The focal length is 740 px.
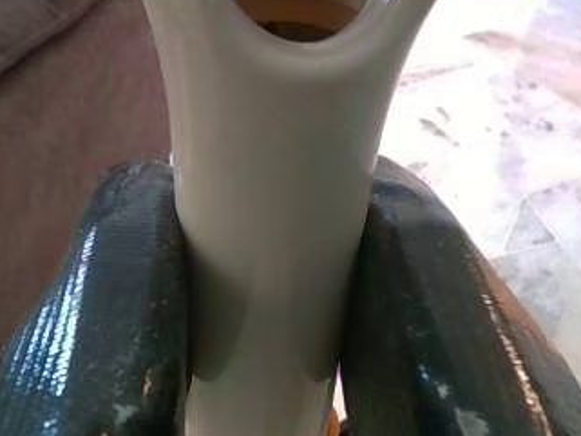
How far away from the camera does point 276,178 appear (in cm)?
6.8

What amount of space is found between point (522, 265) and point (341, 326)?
1.20 metres

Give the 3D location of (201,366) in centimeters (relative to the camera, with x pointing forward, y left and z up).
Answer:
(9.1, 1.1, -1.8)

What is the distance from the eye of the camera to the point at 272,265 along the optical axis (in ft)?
0.25

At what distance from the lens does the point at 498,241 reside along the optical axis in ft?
4.18

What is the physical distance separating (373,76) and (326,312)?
27 mm

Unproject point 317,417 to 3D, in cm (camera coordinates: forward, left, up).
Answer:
(10.1, -0.3, -2.6)

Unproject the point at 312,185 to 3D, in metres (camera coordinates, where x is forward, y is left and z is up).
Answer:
(0.070, -0.002, 0.003)

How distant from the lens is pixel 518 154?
1476 mm

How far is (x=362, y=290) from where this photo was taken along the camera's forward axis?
0.08 meters

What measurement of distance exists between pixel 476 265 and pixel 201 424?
0.04 meters

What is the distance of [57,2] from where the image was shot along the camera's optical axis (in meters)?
0.87

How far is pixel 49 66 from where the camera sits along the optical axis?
87.3 cm

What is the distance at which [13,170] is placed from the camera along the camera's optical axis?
85.2cm

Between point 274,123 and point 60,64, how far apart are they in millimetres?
894

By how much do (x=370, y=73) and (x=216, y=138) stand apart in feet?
0.05

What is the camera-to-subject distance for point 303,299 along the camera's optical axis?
0.258ft

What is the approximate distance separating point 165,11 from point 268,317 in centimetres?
3.5
